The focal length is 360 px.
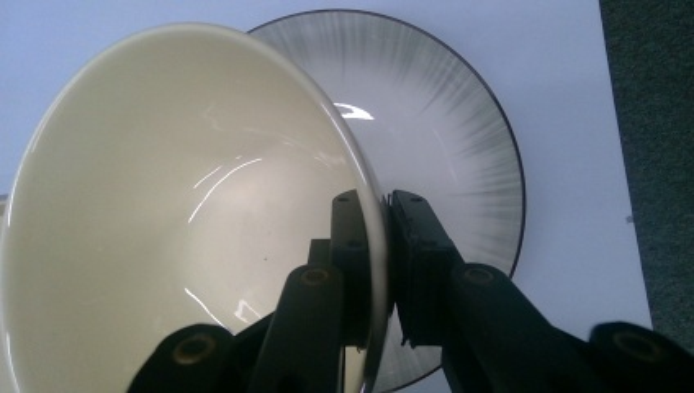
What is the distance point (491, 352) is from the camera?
5.0 cm

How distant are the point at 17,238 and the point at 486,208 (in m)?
0.194

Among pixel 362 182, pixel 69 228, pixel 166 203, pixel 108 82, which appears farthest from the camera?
pixel 166 203

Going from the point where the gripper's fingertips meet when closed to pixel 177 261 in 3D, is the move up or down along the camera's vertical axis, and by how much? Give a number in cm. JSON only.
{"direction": "down", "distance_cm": 2.4}

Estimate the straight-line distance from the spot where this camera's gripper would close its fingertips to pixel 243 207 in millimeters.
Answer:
61

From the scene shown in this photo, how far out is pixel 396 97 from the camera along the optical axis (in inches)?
7.36

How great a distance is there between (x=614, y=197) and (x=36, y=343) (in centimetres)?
25.2

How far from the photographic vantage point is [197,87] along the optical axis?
115 millimetres

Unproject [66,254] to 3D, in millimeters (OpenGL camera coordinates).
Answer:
(-111, -23, -140)

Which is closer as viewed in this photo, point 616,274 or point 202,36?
point 202,36

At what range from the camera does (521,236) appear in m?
0.162

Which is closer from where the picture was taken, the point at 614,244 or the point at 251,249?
the point at 251,249

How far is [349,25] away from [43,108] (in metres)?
0.207

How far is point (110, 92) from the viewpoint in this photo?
119 mm

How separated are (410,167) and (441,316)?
12.5 cm

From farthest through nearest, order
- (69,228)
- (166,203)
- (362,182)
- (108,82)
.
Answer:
(166,203), (69,228), (108,82), (362,182)

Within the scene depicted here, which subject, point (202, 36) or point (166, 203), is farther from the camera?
point (166, 203)

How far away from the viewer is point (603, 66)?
179 millimetres

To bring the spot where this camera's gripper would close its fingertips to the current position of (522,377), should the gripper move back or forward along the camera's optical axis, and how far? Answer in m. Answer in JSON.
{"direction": "back", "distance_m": 0.065}

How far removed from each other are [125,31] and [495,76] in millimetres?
221

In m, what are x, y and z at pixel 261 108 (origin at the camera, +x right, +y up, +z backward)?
(-0.027, 0.028, -0.113)

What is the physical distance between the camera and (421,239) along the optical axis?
7.4 cm

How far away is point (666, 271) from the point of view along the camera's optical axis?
789mm

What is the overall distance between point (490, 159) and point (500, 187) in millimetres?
14

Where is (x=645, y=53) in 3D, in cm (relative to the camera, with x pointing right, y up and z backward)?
(68.7, 32.8, -81.1)

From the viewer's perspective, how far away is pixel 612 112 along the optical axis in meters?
0.177

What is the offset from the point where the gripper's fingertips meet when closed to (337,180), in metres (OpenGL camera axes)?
(-0.012, 0.012, -0.015)
